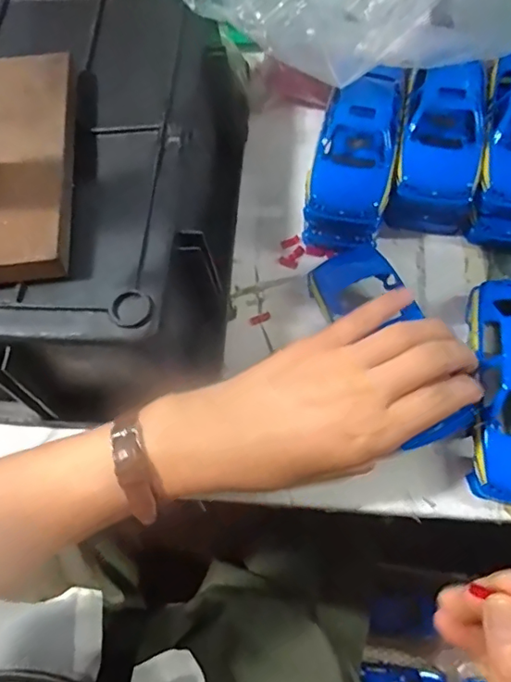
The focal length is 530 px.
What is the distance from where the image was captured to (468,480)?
30.2 centimetres

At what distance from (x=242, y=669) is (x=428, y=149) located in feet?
1.429

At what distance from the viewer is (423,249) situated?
370 millimetres

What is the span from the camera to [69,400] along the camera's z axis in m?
0.336

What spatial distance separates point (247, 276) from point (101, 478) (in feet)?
0.573

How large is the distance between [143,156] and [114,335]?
11.3 centimetres

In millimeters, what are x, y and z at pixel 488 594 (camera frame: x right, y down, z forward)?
(84, 91, 192)

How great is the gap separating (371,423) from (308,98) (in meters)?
0.291

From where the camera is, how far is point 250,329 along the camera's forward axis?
353mm

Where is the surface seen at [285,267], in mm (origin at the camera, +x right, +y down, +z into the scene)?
(21, -51, 368)

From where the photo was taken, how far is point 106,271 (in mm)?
272

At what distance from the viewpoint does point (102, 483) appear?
9.77 inches

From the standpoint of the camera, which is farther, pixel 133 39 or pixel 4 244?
pixel 133 39

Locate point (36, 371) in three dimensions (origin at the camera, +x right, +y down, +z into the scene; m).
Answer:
(-0.131, 0.018, 0.319)

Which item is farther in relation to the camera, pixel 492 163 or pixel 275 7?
pixel 492 163

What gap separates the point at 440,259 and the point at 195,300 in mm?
169

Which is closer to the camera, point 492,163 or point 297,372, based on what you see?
point 297,372

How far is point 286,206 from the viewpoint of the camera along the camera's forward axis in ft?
1.272

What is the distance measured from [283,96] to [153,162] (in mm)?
179

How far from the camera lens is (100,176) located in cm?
30.4

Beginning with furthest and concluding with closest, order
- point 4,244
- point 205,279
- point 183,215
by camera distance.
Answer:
point 205,279
point 183,215
point 4,244

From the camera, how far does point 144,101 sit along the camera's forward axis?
1.058 feet

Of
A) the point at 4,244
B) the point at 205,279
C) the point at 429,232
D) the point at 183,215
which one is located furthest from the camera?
the point at 429,232
